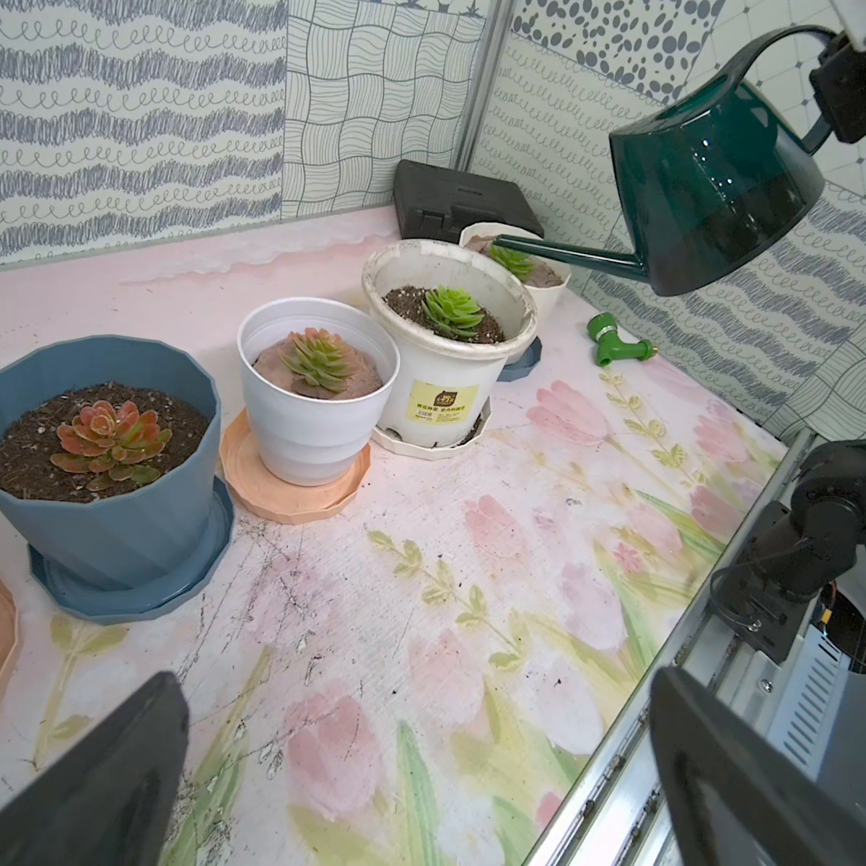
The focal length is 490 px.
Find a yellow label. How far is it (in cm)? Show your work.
Position in the image: (439, 404)
Edge pixels: (409, 400), (472, 406)
Apparent span = sqrt((472 - 409)^2 + (406 - 400)^2) = 63 px
True span: about 6.1 cm
Distance from the camera = focal length * true span / apparent span = 490 * 6.1 / 63 = 47.4 cm
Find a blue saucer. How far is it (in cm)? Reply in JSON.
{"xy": [102, 605], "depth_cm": 33.4}
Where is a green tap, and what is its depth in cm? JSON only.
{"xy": [612, 347], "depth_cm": 69.4}
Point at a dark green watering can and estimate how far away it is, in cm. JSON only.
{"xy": [718, 178], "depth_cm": 43.2}
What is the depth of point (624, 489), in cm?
54.1
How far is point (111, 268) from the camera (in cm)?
58.6
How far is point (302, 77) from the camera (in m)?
0.670
